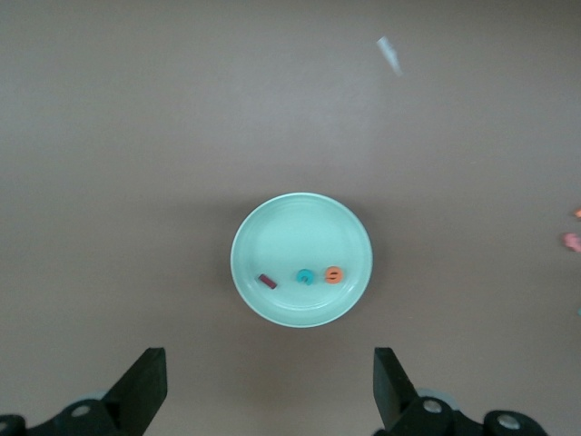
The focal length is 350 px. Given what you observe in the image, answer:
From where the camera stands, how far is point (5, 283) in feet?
1.737

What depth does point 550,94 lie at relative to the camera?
1.545 ft

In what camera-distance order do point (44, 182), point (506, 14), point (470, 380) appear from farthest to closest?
point (470, 380) → point (44, 182) → point (506, 14)

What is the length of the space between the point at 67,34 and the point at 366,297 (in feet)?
1.805

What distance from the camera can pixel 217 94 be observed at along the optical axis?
1.558ft

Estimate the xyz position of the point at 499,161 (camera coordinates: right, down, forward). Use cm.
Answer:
(28.9, -8.5, 48.9)

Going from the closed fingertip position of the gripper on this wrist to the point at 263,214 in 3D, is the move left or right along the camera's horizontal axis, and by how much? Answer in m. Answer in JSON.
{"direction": "left", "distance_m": 0.031}

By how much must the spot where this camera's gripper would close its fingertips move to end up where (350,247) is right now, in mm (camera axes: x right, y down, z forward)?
(93, -26, 341)

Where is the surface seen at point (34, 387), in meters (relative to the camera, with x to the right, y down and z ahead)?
(-0.417, 0.267, 0.563)

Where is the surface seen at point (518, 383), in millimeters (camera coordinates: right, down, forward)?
(360, 258, 557)

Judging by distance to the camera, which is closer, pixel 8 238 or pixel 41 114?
pixel 41 114

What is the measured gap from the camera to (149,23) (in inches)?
18.00

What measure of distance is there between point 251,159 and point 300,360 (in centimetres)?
31.8

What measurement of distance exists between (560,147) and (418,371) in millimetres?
388

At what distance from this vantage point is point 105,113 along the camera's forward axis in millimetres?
481

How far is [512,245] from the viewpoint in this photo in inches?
20.19

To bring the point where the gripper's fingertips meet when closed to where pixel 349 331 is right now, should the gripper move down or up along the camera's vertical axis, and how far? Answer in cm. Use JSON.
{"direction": "down", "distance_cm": 10.7}

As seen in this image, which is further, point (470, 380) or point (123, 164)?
point (470, 380)

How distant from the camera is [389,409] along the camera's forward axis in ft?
0.405

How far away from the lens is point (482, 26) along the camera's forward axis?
0.455 m

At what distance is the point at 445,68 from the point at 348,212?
0.231 meters

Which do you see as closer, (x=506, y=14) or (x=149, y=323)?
(x=506, y=14)

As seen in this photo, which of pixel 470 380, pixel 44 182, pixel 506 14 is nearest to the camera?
pixel 506 14

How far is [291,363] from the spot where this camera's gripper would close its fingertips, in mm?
421

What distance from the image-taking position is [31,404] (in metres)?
0.570

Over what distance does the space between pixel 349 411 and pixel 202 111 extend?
0.514 meters

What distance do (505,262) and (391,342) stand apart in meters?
0.207
